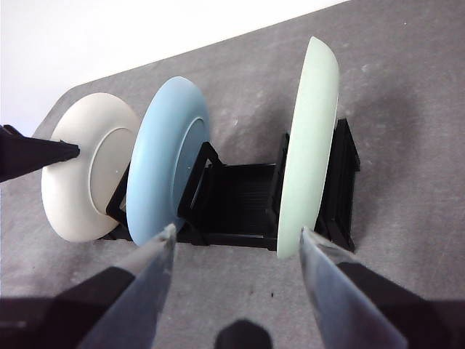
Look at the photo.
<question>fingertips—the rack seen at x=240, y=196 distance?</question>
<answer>Around 11.9 in to the rack seen at x=240, y=196.</answer>
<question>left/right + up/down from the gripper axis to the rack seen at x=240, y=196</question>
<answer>It's 0.1 in to the right and 4.5 in down.</answer>
